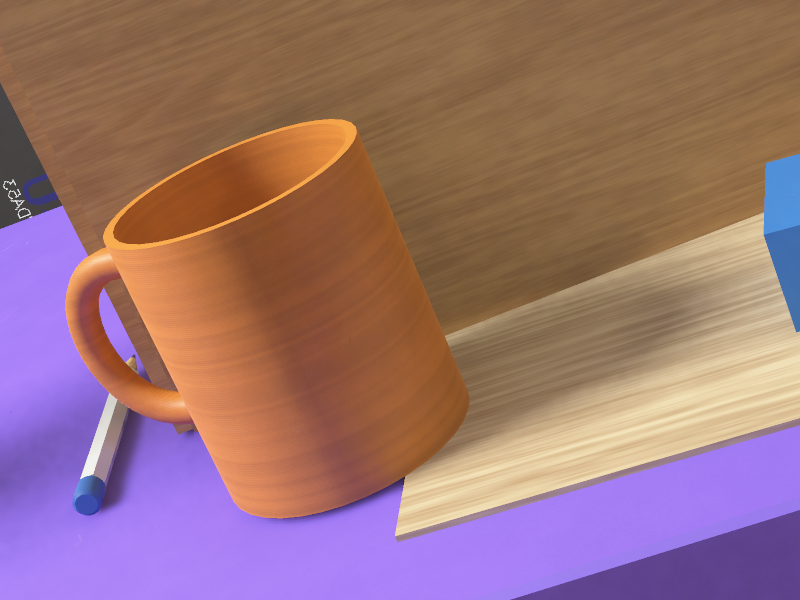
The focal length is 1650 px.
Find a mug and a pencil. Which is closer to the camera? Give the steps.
Mug: at (279, 321), depth ≈ 43.0 cm
Pencil: at (102, 454), depth ≈ 53.5 cm
Comparison: 43.0 < 53.5
Closer: mug
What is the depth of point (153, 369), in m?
0.532
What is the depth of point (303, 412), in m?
0.440
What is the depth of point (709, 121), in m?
0.507
